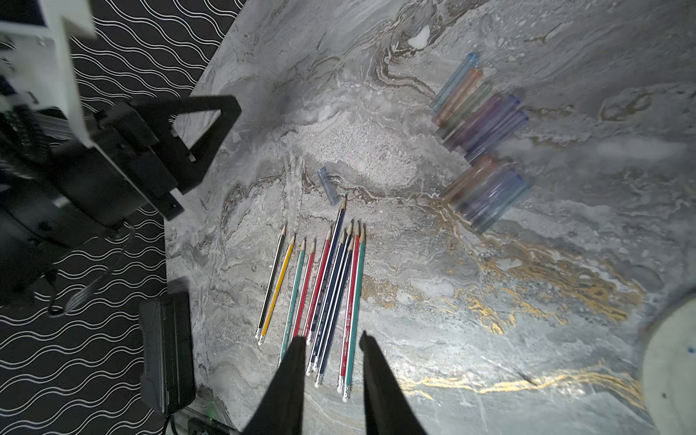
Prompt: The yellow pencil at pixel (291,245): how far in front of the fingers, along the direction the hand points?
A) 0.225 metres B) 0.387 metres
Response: A)

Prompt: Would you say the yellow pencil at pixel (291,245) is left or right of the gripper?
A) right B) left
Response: B)

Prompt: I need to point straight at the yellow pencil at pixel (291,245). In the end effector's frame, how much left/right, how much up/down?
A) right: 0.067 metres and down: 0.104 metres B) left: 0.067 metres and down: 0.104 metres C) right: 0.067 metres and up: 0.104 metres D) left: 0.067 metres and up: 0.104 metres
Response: B)

